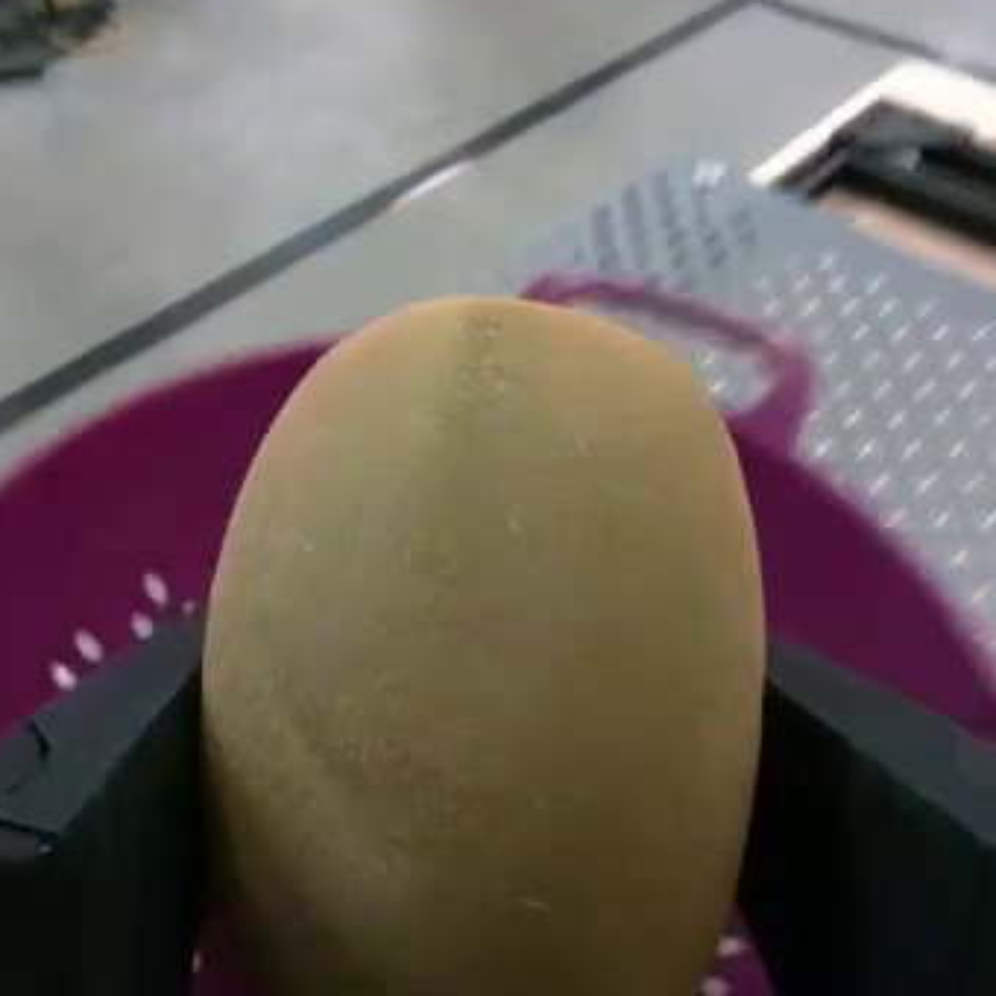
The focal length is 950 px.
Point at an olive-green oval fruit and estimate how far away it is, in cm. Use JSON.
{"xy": [490, 640], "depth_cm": 7.7}
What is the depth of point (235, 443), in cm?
17.2
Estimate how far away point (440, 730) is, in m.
0.076
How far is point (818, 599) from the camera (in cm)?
14.5
